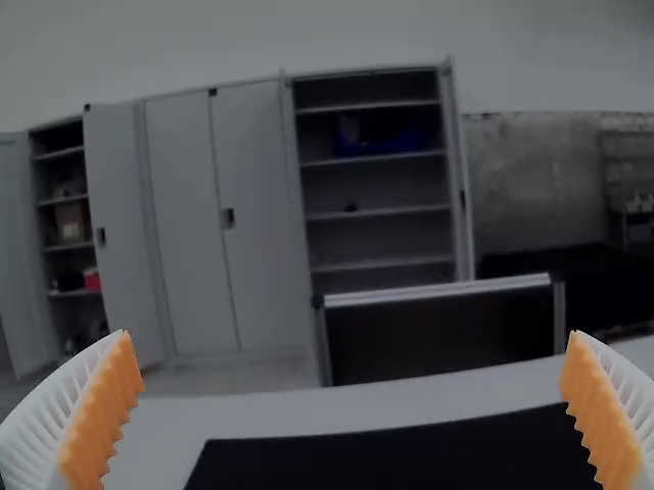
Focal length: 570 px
- Can you tell how far pixel (331, 101) is from the camera? Tell me briefly.
- Estimated at 3.65 m.
- depth from camera for pixel (26, 159)
Tell me briefly.
- The camera is 3.35 m from pixel (26, 159).
- Distance to pixel (554, 204) exceeds distance to pixel (215, 121) by how much? Tell me briefly.
- Pixel (554, 204) is farther by 0.58 m.
